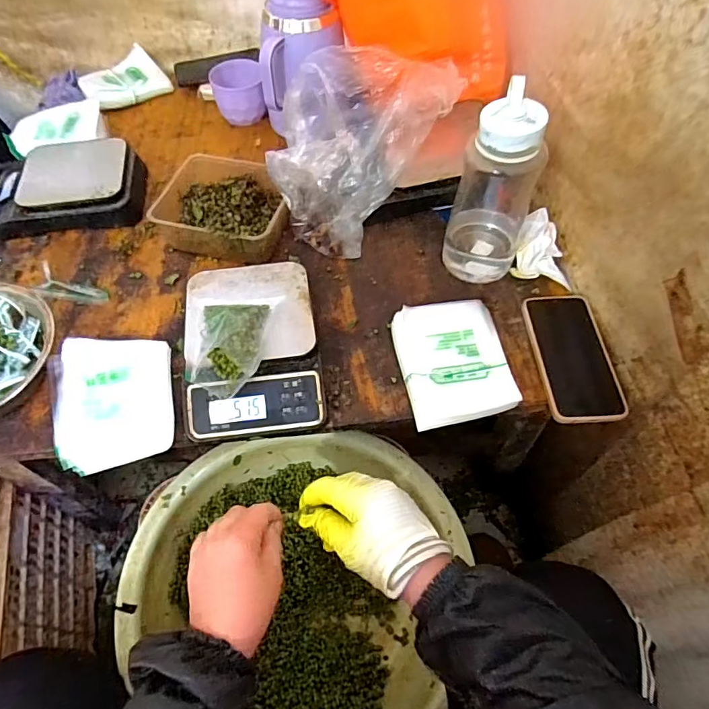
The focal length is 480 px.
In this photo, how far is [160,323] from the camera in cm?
60.6

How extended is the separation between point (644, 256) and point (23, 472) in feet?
2.60

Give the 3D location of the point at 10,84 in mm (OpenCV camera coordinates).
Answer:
(-669, -522, 937)

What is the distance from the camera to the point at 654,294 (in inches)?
19.45

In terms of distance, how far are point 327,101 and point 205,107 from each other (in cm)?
43.3

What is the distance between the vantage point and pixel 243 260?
651 millimetres

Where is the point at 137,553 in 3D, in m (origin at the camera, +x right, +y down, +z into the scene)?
(-0.247, 0.226, 0.525)

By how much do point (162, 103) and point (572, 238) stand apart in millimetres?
736

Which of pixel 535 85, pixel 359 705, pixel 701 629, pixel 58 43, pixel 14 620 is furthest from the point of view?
pixel 58 43

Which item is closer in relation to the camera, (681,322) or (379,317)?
(681,322)

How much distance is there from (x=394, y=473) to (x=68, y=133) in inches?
29.29

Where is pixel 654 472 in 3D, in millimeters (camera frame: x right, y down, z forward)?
(321, 127, 520)

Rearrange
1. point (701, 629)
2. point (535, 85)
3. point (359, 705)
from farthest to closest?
point (535, 85) > point (359, 705) > point (701, 629)

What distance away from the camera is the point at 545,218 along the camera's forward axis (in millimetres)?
647

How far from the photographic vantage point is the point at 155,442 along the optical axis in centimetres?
50.8

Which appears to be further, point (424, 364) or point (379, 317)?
point (379, 317)

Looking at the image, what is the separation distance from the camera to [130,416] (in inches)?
20.55

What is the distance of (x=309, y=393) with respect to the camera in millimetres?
520

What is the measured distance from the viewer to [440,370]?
1.795 feet

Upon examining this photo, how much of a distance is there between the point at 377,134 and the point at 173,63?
1.947 ft

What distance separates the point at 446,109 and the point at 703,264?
1.032 feet

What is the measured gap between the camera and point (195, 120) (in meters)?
0.85
